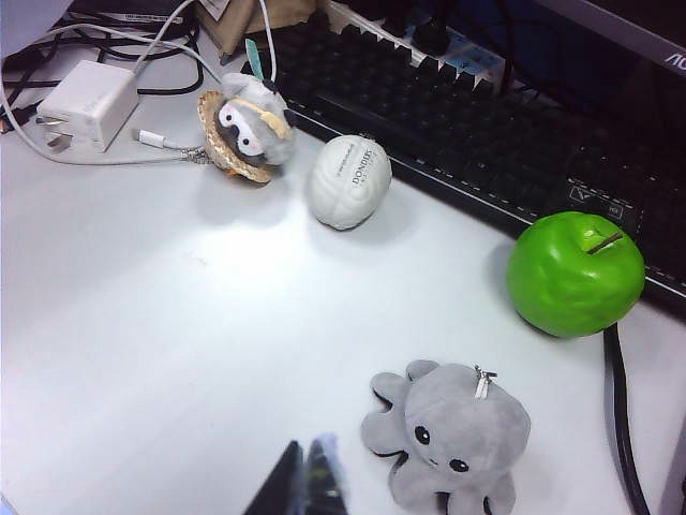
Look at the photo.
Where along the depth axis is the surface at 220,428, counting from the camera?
0.255 m
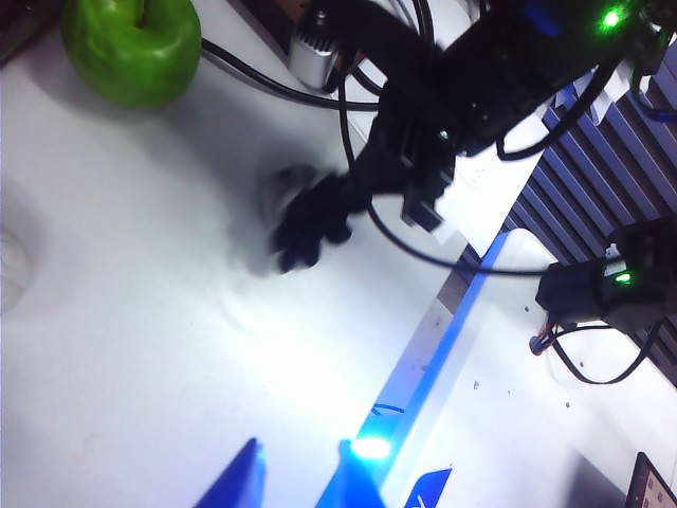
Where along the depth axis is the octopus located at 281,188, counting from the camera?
0.381 m
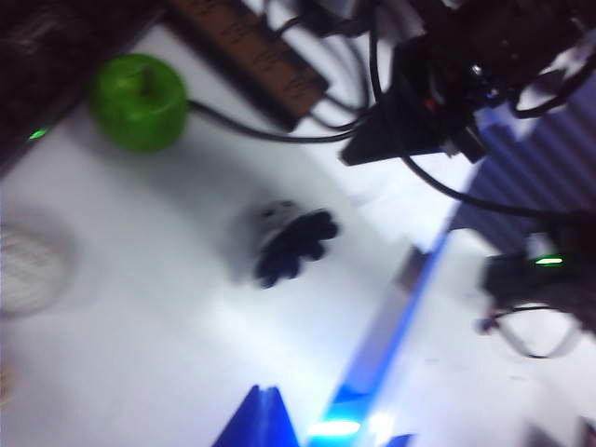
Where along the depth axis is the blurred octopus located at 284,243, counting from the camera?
0.380 m
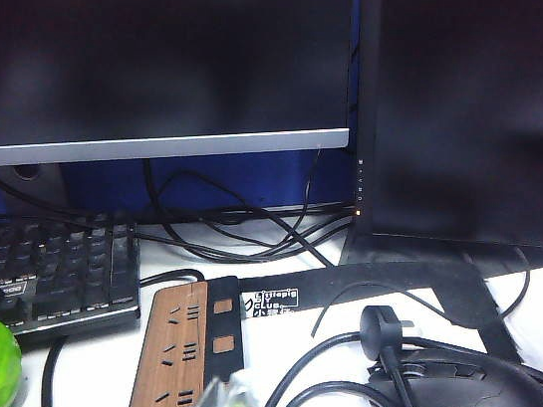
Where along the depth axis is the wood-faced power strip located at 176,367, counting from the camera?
0.290 m
